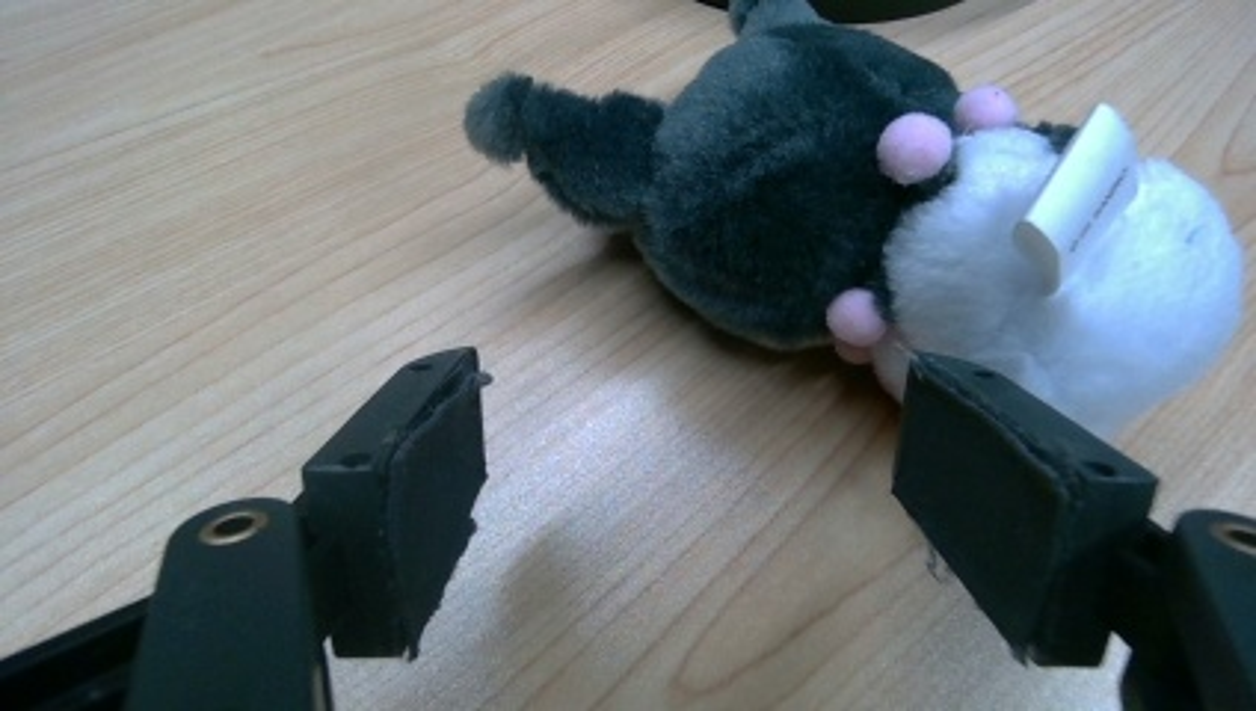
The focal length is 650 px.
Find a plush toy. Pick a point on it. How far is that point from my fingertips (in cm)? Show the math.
Where the fingertips would meet: pixel (683, 398), depth ≈ 11.4 cm
Plush toy: pixel (822, 191), depth ≈ 11.0 cm
Ahead = object depth - fingertip depth = 11.0 - 11.4 = -0.4 cm
Right of the fingertips ≈ 2.3 cm
Down from the fingertips ≈ -3.6 cm
Straight-line distance = sqrt(ahead^2 + right^2 + down^2) = sqrt((-0.4)^2 + 2.3^2 + (-3.6)^2) = 4.3 cm
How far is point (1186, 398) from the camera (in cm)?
13.1
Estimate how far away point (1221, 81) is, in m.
0.18
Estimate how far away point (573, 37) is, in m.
0.21
